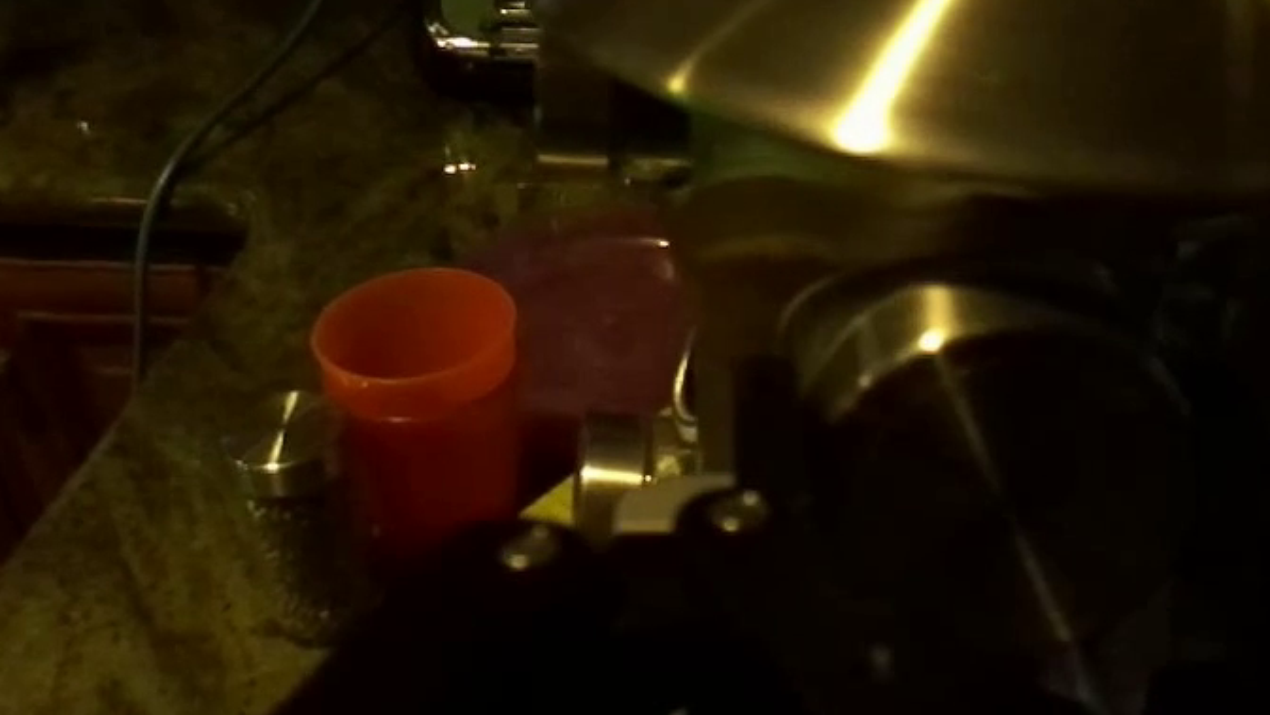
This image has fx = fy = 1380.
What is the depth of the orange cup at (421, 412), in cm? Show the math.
True size ≈ 6.5 cm
Opposite edges: (344, 434), (515, 387)
Apparent size = √((515 - 344)² + (434 - 387)²) = 177 px
Depth = focal length × true size / apparent size = 1380 × 6.5 / 177 = 50.7 cm
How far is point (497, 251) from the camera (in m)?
0.74
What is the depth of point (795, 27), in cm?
16.0
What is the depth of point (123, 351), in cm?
92.9
